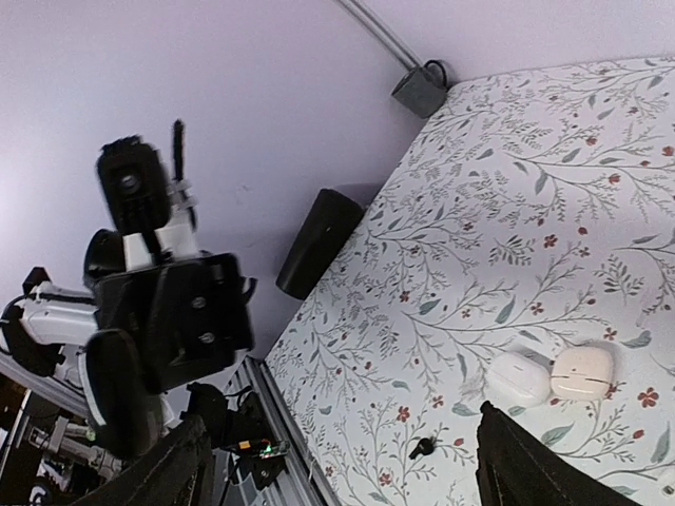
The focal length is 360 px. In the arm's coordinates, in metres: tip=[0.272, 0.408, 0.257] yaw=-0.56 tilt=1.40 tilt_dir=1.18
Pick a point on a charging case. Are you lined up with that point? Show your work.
Charging case: pixel (517, 376)
Where the gripper would land if it went straight down: (567, 484)
Offset right in the picture ≈ -0.006 m
Offset up in the picture ≈ 0.102 m
Picture right, in the arm's axes = (cos(yaw), sin(yaw)) = (cos(-0.56), sin(-0.56)) = (0.847, -0.531)
Picture up, in the arm's axes = (-sin(yaw), cos(yaw)) = (0.531, 0.847)
Move = offset right · picture right + offset up · picture up = -0.006 · (0.847, -0.531) + 0.102 · (0.531, 0.847) = (0.049, 0.090) m
Goal = tip + move = (0.272, 0.408) + (0.049, 0.090) = (0.321, 0.498) m
Length of the move = √(0.049² + 0.090²) = 0.102 m
Lined up (within 0.02 m)? 0.102 ≥ 0.02, so no
